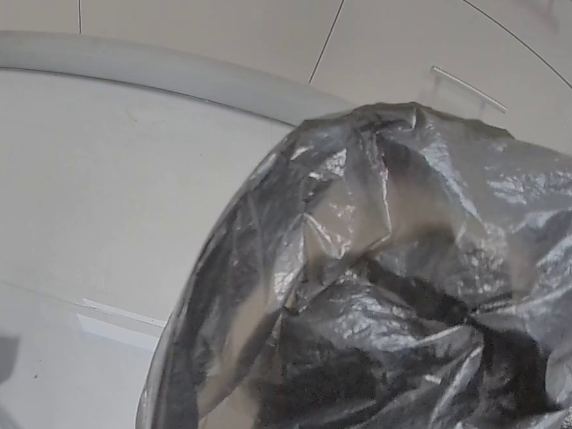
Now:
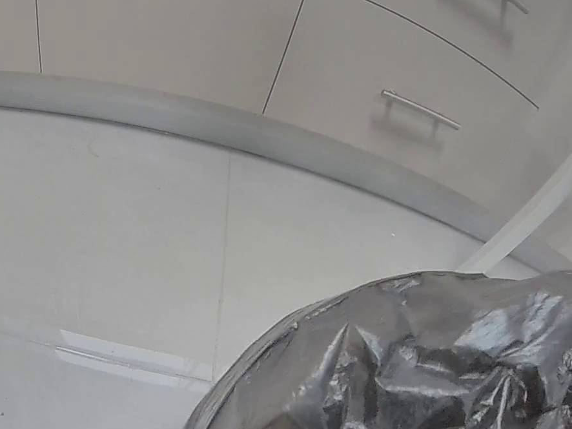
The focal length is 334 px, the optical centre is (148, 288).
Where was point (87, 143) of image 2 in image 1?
[126, 107]
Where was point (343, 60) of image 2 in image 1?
[394, 33]
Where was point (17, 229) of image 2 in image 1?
[54, 189]
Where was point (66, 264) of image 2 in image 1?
[105, 226]
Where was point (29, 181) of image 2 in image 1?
[66, 143]
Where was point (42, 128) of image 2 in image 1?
[80, 92]
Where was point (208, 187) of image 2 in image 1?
[250, 156]
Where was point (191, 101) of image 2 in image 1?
[234, 69]
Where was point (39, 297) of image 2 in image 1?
[77, 258]
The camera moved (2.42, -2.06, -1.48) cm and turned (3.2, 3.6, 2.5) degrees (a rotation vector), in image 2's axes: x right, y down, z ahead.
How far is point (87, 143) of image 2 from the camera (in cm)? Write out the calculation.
Same point in image 1: (126, 107)
Lens distortion: too large to triangulate
Estimated depth ≈ 57.3 cm
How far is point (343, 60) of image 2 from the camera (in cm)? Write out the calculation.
Same point in image 1: (394, 33)
Lens distortion: too large to triangulate
Estimated depth ≈ 38.3 cm
